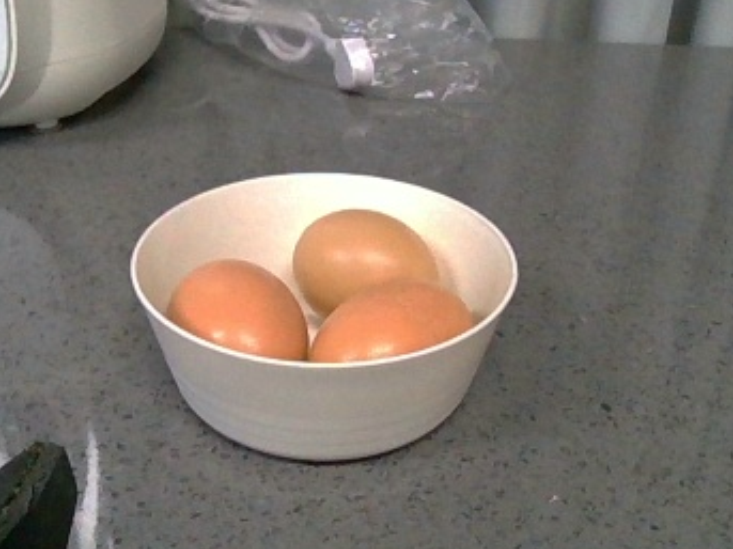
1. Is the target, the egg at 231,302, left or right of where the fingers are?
To reach the egg at 231,302, the hand has to go left.
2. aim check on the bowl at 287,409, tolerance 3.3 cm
Nope.
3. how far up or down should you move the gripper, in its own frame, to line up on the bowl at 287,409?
The gripper's vertical error to the bowl at 287,409, expressed in its own frame, is 7.8 cm down.
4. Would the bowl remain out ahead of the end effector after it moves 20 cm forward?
Nope.
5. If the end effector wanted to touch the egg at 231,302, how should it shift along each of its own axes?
The hand-frame displacement from the fingertips to the egg at 231,302 is 3.9 cm left, 6.3 cm down and 14.0 cm forward.
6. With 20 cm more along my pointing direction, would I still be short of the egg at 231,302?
Nope.
